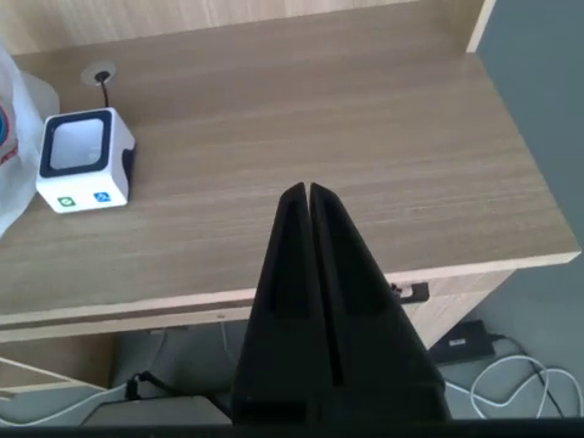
(1) What's the 3D distance point 559,127 to the scanner near 85,158, in m? Leave out the unit.
Solution: 1.587
(2) What's the 3D distance point 563,178 to point 397,136, in m? Leave out the unit.
Solution: 1.136
(3) What's the 3D distance point 319,69 to point 50,358, in m? Leave out the unit.
Solution: 0.823
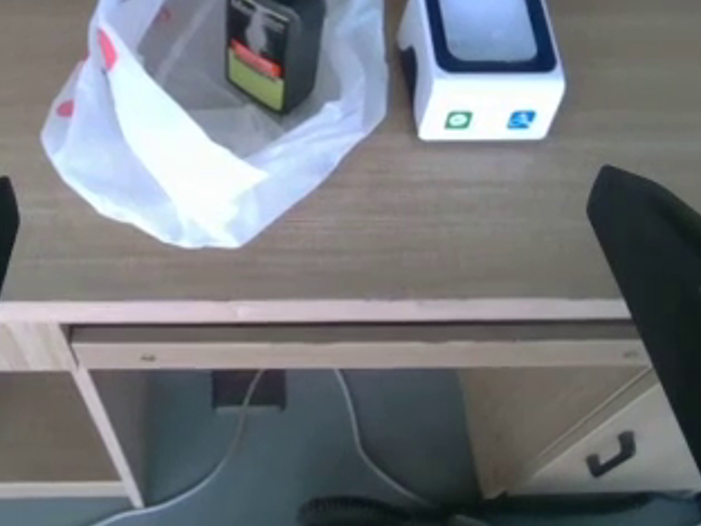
(4) What's the 3D distance the bottle near 270,25 to the scanner near 486,55, in m? Leave out the unit.
Solution: 0.143
(5) What's the 3D distance the bag near 187,149 to point 508,416, in m? Leave out the unit.
Solution: 0.694
(6) What's the 3D distance point 356,338 to point 156,100, in m? Leave out the unit.
Solution: 0.218
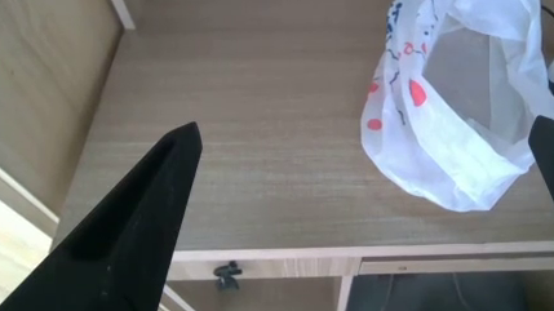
(7) What's the 3D distance the white plastic shopping bag near 460,80 to point 500,178, in m? Leave out the unit.
Solution: 0.187
(8) What's the 3D distance point 125,292 to point 168,4, in m? Leave out the unit.
Solution: 0.594
(9) What's the 3D distance point 196,80 to point 18,111, in m? Leave out the unit.
Solution: 0.187
